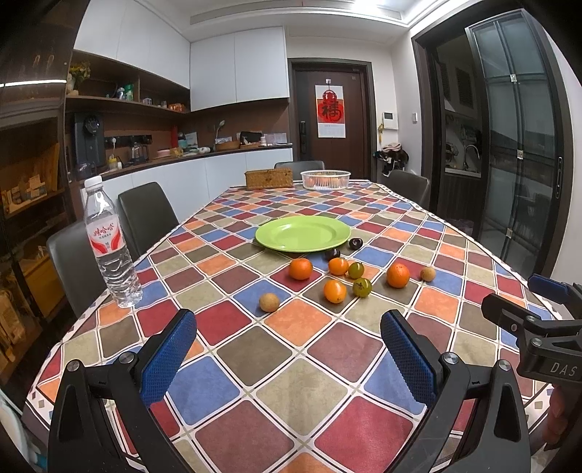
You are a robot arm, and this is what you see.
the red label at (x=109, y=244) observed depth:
25.3 centimetres.
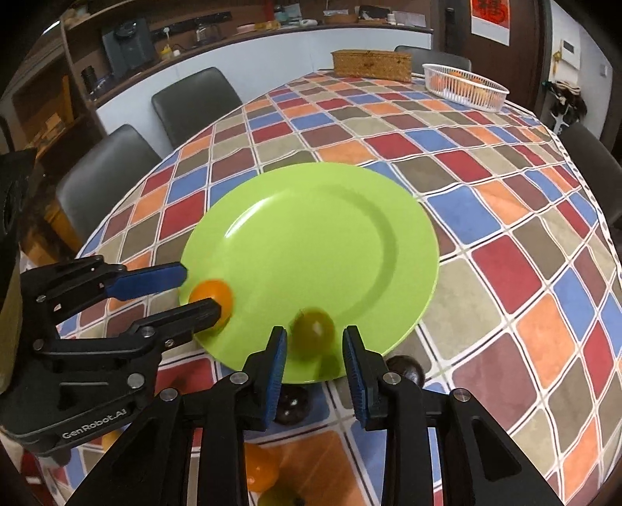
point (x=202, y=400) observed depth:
6.7 centimetres.
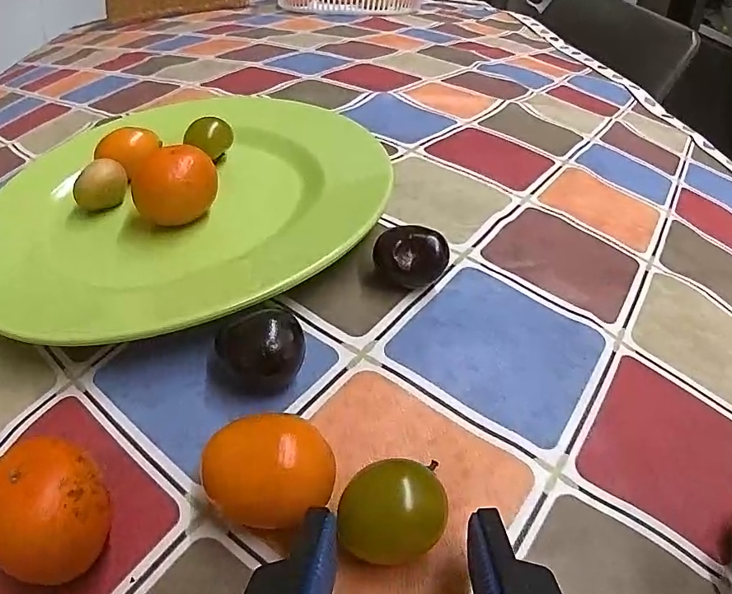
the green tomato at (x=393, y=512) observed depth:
10.7 centimetres.
